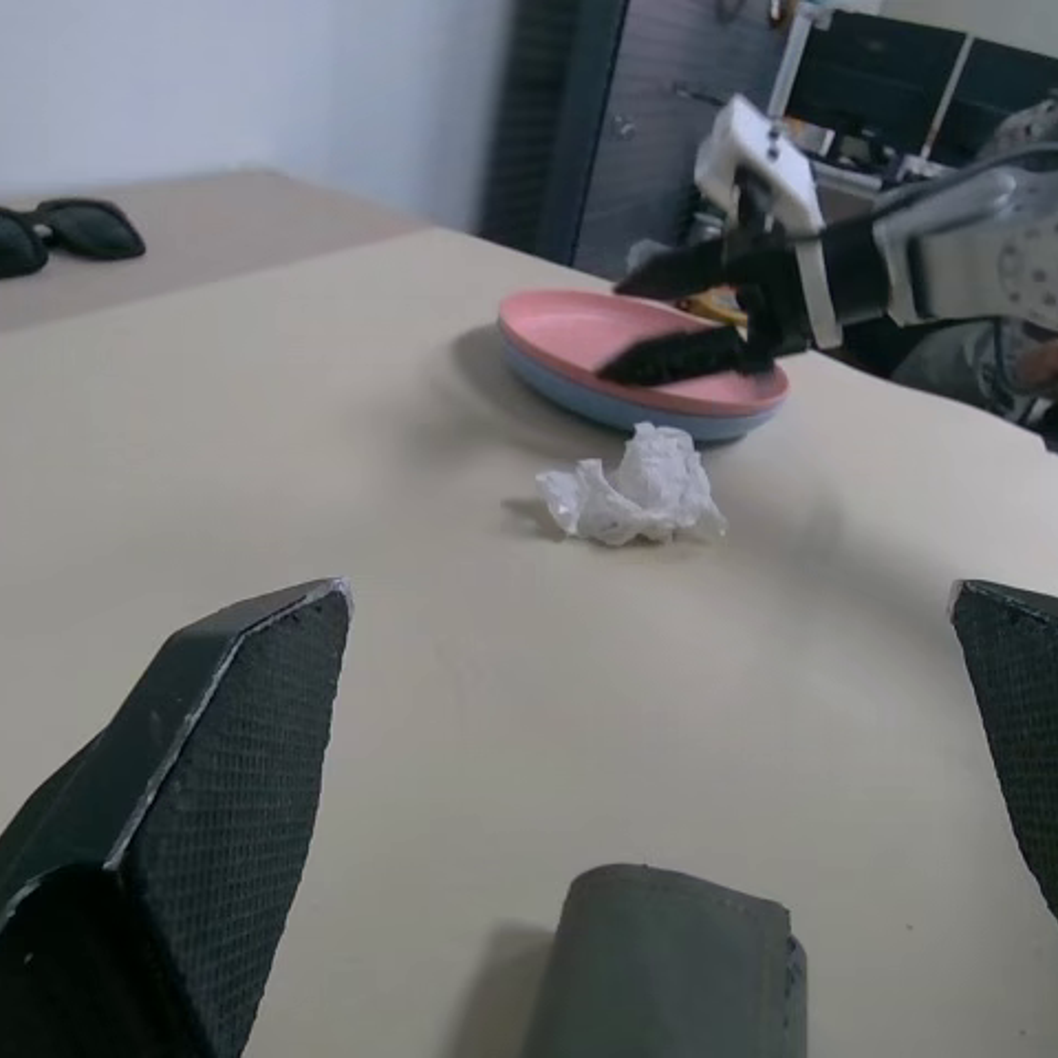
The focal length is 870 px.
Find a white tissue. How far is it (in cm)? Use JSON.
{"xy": [655, 497], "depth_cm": 38.5}
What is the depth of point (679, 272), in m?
0.437
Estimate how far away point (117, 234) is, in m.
0.561
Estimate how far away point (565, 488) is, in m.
0.388
